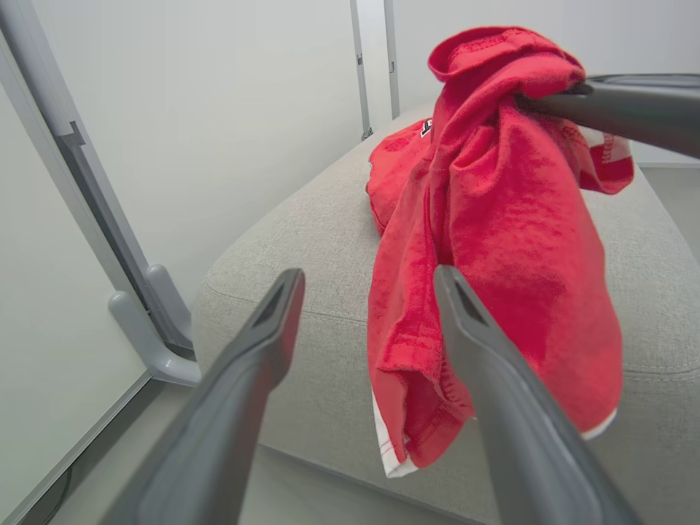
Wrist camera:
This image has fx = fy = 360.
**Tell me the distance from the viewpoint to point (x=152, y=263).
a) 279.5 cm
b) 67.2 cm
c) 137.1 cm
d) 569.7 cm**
b

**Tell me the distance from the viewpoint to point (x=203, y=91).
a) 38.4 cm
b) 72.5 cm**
b

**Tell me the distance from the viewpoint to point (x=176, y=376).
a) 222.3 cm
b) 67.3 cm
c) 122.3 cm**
b

